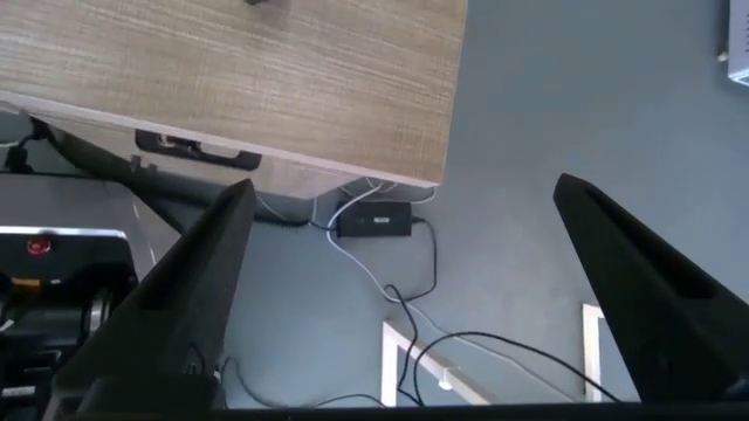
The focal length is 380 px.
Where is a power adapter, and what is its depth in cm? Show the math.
Location: (370, 218)
Edge pixels: (337, 219), (411, 219)
Apparent size = 411 - 337 = 74 px
Actual size: about 20.8 cm
Distance from the camera = focal length * actual size / apparent size = 380 * 20.8 / 74 = 106.8 cm
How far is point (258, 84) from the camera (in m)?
0.279
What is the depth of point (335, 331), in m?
1.022
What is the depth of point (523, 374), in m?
1.206
